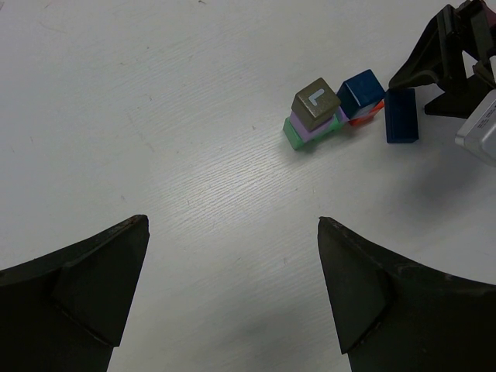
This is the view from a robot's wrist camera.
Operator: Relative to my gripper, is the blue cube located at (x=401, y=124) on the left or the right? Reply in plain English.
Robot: I'm going with right.
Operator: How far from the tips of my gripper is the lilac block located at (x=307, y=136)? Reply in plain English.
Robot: About 6.9 inches.
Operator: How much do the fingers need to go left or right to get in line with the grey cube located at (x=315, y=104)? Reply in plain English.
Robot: Around 2.6 inches right.
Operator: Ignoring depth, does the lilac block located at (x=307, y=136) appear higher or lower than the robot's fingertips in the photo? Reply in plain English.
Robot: In the photo, the lilac block located at (x=307, y=136) appears higher than the robot's fingertips.
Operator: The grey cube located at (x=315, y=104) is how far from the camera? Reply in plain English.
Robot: Its depth is about 10.1 inches.
